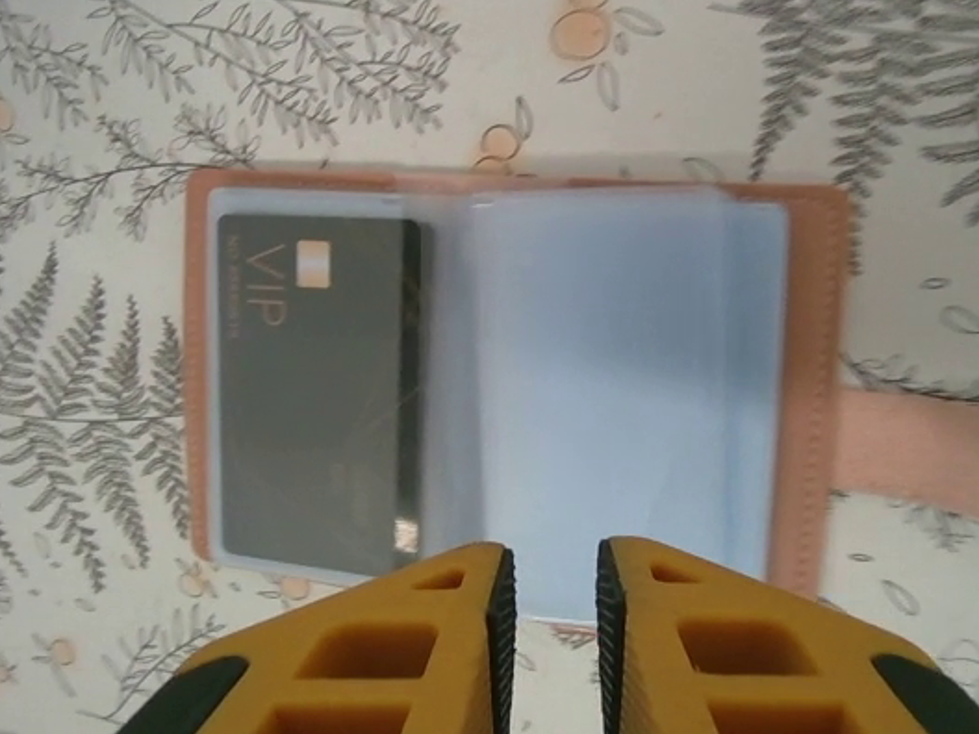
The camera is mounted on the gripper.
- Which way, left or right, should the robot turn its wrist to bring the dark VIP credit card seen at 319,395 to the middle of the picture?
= left
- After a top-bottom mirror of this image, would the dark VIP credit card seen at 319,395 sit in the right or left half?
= left
